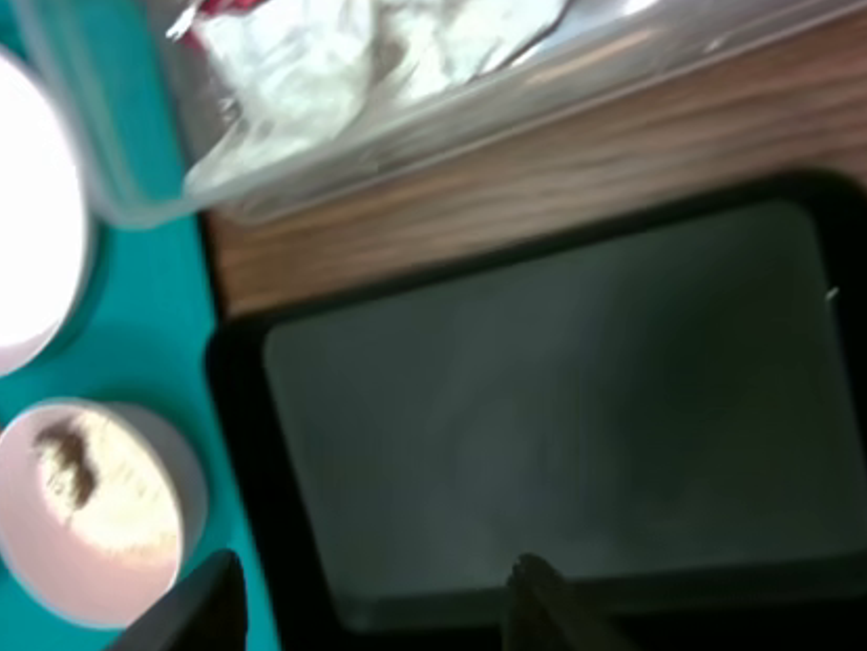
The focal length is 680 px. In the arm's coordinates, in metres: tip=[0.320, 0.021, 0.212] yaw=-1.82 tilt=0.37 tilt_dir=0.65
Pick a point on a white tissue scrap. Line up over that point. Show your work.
White tissue scrap: at (370, 36)
Where the gripper would land: (521, 324)
Offset right in the image ≈ -0.057 m
Offset up in the image ≈ 0.114 m
Image right, in the arm's axes = (cos(yaw), sin(yaw)) = (cos(-1.82), sin(-1.82)) = (-0.247, -0.969)
Image up, in the arm's axes = (-sin(yaw), cos(yaw)) = (0.969, -0.247)
Move = offset right · image right + offset up · image up = -0.057 · (-0.247, -0.969) + 0.114 · (0.969, -0.247) = (0.125, 0.027) m
Goal = tip + move = (0.320, 0.021) + (0.125, 0.027) = (0.445, 0.048) m
Length of the move = √(0.125² + 0.027²) = 0.128 m
Already lined up (within 0.02 m)? 0.128 ≥ 0.02, so no
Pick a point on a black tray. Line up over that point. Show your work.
Black tray: at (786, 429)
Where the gripper would land: (521, 324)
Offset right in the image ≈ 0.107 m
Offset up in the image ≈ -0.037 m
Image right, in the arm's axes = (cos(yaw), sin(yaw)) = (cos(-1.82), sin(-1.82)) = (-0.247, -0.969)
Image up, in the arm's axes = (-sin(yaw), cos(yaw)) = (0.969, -0.247)
Move = offset right · image right + offset up · image up = 0.107 · (-0.247, -0.969) + (-0.037) · (0.969, -0.247) = (-0.062, -0.095) m
Goal = tip + move = (0.320, 0.021) + (-0.062, -0.095) = (0.258, -0.074) m
Length of the move = √((-0.062)² + (-0.095)²) = 0.113 m
Already lined up (within 0.02 m)? 0.113 ≥ 0.02, so no
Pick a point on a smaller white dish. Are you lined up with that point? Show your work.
Smaller white dish: at (95, 586)
Where the gripper would land: (521, 324)
Offset right in the image ≈ -0.215 m
Offset up in the image ≈ -0.150 m
Image right, in the arm's axes = (cos(yaw), sin(yaw)) = (cos(-1.82), sin(-1.82)) = (-0.247, -0.969)
Image up, in the arm's axes = (-sin(yaw), cos(yaw)) = (0.969, -0.247)
Move = offset right · image right + offset up · image up = -0.215 · (-0.247, -0.969) + (-0.150) · (0.969, -0.247) = (-0.092, 0.245) m
Goal = tip + move = (0.320, 0.021) + (-0.092, 0.245) = (0.228, 0.266) m
Length of the move = √((-0.092)² + 0.245²) = 0.262 m
Lined up (within 0.02 m)? 0.262 ≥ 0.02, so no
